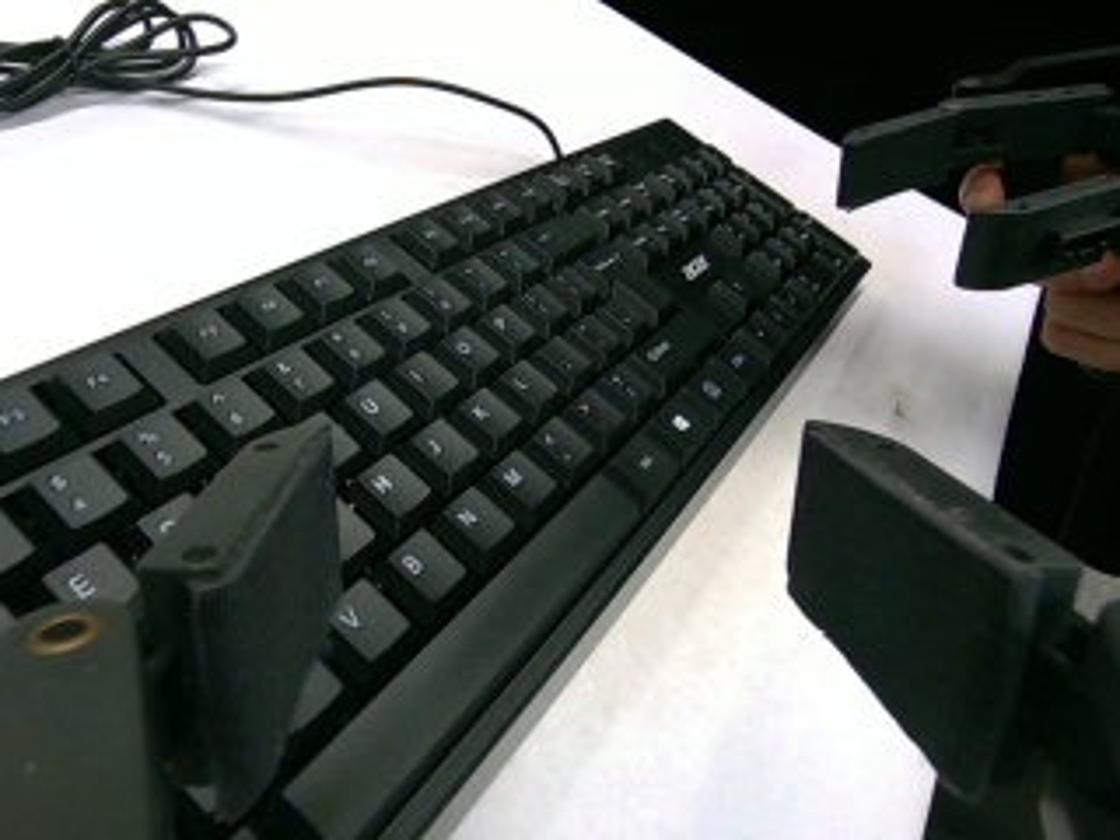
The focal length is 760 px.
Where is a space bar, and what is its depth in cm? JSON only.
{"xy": [348, 796], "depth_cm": 13.3}
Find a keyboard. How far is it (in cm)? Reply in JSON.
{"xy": [537, 344], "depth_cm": 23.4}
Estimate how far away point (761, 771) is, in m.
0.183
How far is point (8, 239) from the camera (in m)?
0.216
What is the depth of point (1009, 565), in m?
0.067
